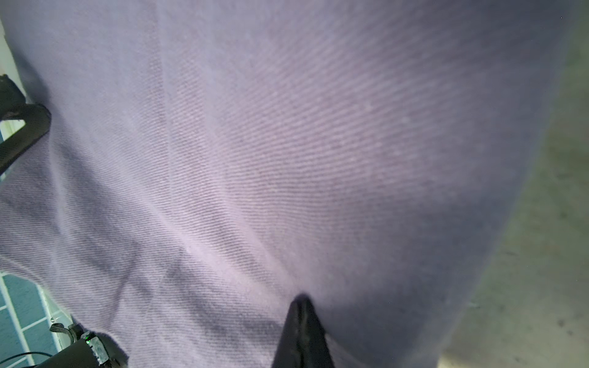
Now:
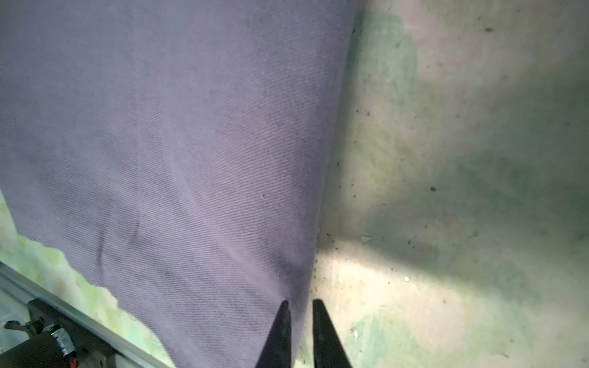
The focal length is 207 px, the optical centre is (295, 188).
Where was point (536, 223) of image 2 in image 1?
out of view
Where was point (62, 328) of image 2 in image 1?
[96, 337]
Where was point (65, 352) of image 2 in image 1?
[100, 362]
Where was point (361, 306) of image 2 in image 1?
out of view
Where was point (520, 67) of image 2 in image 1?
out of view
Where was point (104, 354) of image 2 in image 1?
out of view
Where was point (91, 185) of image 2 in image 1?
[86, 214]
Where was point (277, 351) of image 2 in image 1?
on the gripper
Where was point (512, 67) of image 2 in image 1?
out of view
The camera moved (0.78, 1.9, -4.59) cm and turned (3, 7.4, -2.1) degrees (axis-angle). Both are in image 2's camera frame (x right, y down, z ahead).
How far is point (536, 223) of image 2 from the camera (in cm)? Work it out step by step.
In image 1: out of view, so can't triangulate
Estimated depth ~ 9.6 cm
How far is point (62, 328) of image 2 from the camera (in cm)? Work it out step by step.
In image 1: (96, 337)
Lens distortion: small, but non-square pixels can throw off triangulation
Estimated depth ~ 28.6 cm
